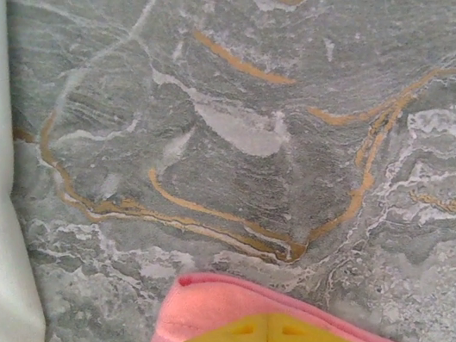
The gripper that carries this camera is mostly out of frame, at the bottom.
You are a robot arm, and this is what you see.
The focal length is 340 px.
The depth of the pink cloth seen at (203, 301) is 0.096 m.
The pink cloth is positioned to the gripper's left.
